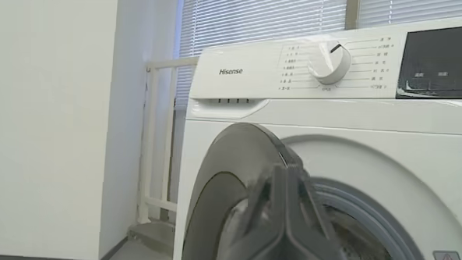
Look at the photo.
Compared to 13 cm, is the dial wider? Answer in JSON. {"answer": false}
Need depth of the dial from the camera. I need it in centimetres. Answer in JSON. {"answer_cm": 48.8}
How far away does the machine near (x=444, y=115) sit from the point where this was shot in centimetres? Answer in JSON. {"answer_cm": 39.7}
